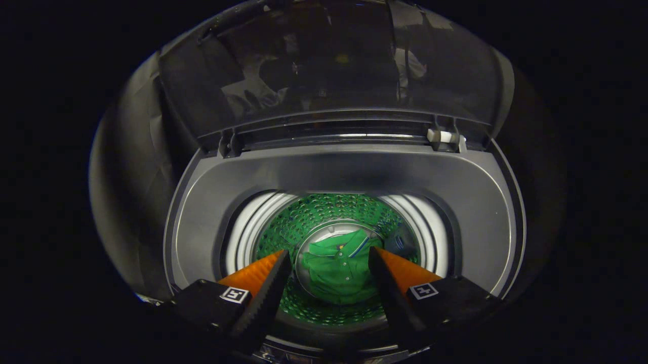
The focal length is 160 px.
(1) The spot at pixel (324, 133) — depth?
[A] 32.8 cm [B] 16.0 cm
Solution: [B]
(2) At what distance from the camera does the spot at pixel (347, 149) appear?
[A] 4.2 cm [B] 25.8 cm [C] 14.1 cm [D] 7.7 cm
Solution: [C]
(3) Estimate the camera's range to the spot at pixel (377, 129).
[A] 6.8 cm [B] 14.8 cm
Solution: [B]
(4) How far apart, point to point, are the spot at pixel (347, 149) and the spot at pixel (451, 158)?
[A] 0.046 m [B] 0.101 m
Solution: [B]
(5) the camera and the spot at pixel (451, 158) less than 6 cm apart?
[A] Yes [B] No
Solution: [B]
